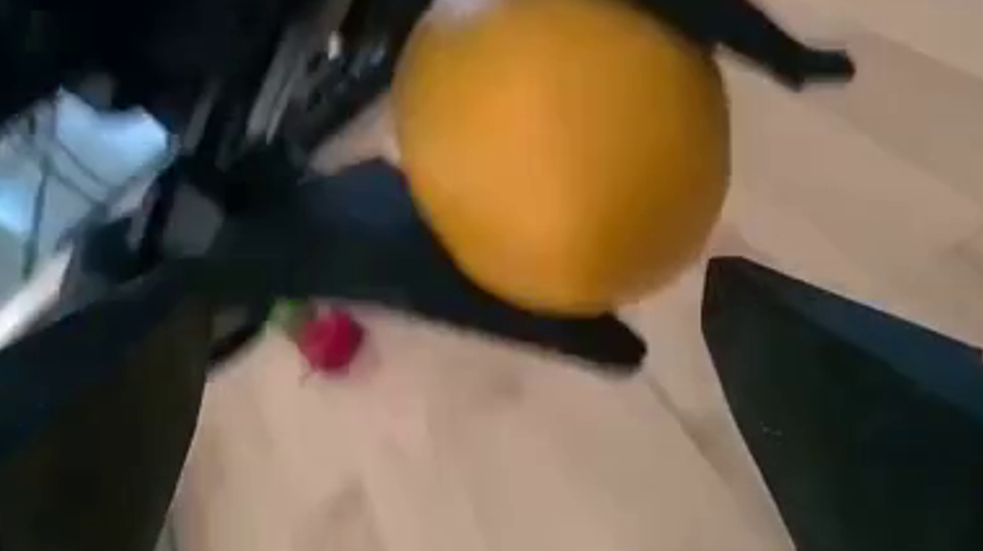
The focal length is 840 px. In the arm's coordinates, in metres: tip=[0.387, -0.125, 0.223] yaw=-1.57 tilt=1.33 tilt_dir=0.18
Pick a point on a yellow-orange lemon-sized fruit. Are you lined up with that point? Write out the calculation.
Yellow-orange lemon-sized fruit: at (560, 143)
Going straight down, the gripper lands: below the picture
Gap right in the picture ≈ 0.016 m
Gap up in the picture ≈ 0.021 m
Picture right, in the arm's axes = (cos(yaw), sin(yaw)) = (cos(-1.57), sin(-1.57)) = (0.001, -1.000)
Picture up, in the arm's axes = (-sin(yaw), cos(yaw)) = (1.000, 0.001)
Move = gap right · picture right + gap up · picture up = 0.016 · (0.001, -1.000) + 0.021 · (1.000, 0.001) = (0.021, -0.016) m
New position = tip + move = (0.387, -0.125) + (0.021, -0.016) = (0.408, -0.141) m
Length of the move = √(0.021² + (-0.016)²) = 0.026 m
Lined up (within 0.02 m)? 0.026 ≥ 0.02, so no
